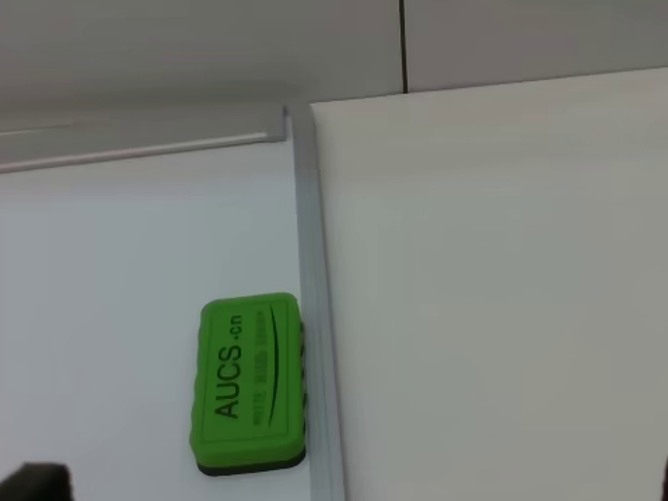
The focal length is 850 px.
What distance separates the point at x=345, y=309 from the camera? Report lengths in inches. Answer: 20.6 in
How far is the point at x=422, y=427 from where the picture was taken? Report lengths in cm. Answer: 45.7 cm
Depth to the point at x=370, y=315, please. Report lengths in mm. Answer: 518 mm
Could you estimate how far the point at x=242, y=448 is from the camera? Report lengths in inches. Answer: 16.8 in
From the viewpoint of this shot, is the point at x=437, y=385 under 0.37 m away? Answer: No
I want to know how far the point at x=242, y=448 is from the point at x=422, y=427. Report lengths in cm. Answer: 9.8 cm
